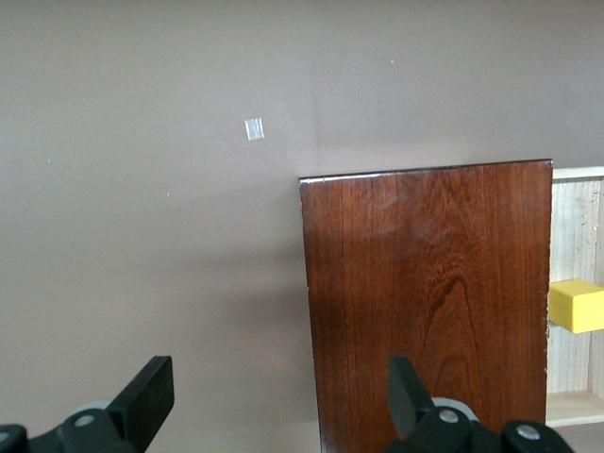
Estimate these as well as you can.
Measured from the fingertips, the yellow block at pixel (576, 299) is 17 inches away.
